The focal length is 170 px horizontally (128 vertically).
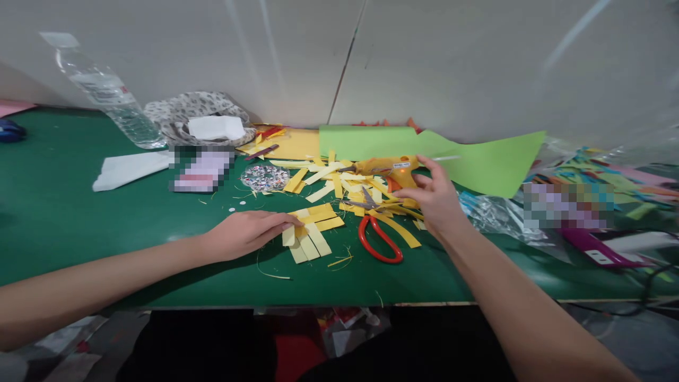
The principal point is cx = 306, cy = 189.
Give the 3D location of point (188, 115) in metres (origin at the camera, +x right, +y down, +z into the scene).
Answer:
(-0.299, -0.249, 0.422)

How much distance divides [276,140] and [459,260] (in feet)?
1.60

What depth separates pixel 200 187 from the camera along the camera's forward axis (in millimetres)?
311

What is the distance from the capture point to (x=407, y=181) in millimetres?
244

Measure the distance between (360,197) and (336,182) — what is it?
0.06m

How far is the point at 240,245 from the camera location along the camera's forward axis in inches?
8.11

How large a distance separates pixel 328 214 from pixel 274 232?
112 millimetres

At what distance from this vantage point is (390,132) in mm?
514

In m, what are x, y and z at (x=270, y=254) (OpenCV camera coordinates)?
(-0.051, 0.124, 0.240)

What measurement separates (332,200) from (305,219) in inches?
3.10

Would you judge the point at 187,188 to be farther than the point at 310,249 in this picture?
Yes

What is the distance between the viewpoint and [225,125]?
43.0cm

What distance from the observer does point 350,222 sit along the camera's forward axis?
294 mm

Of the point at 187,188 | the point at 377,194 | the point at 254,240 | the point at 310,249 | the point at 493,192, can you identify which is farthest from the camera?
the point at 493,192

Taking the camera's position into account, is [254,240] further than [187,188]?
No

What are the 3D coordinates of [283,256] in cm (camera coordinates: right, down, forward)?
(-3.2, 12.8, 24.0)

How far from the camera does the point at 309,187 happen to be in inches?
13.78

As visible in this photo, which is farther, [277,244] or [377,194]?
[377,194]

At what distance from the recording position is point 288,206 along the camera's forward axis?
31.0 cm

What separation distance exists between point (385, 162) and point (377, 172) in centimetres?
2.2

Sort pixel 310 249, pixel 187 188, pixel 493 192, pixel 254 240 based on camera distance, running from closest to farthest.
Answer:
pixel 254 240
pixel 310 249
pixel 187 188
pixel 493 192

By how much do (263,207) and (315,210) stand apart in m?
0.10

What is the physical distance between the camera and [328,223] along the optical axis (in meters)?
0.28
